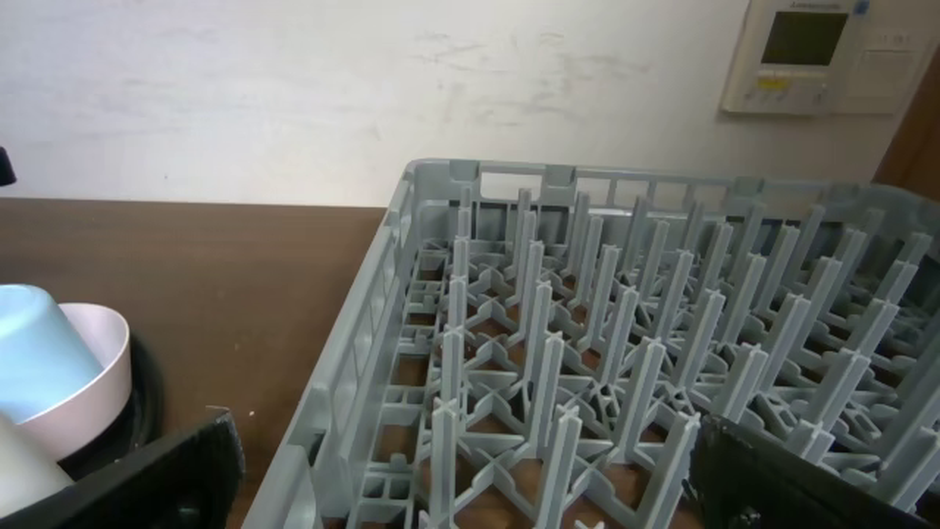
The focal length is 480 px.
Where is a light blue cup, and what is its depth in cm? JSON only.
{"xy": [50, 365], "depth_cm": 26.1}
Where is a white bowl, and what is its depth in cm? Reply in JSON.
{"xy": [63, 428], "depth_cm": 26.1}
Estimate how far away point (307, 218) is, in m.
0.590
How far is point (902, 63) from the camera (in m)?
0.554
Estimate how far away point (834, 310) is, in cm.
42.8
